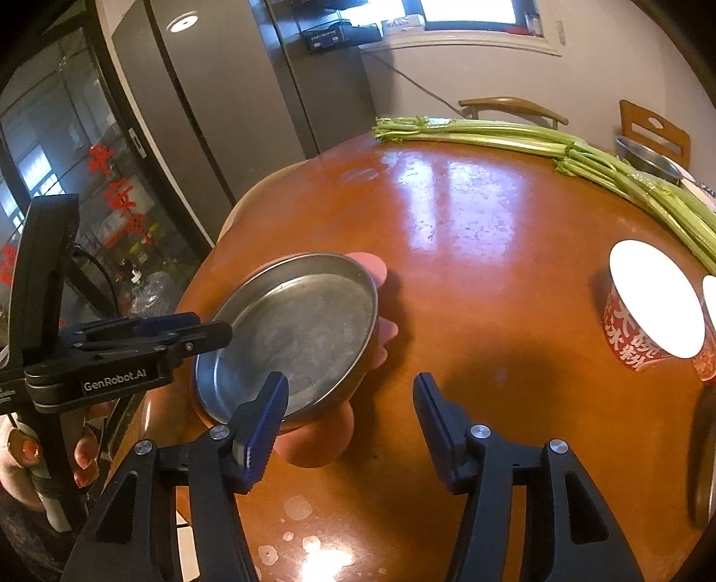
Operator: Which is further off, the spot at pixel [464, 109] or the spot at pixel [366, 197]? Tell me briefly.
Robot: Farther: the spot at pixel [464, 109]
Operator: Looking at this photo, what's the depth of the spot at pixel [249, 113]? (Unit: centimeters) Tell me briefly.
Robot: I'd say 69.7 cm.
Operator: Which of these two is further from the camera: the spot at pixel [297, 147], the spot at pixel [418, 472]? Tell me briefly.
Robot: The spot at pixel [297, 147] sits farther back.
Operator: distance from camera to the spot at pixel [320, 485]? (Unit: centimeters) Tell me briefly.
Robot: The depth is 14.1 cm.
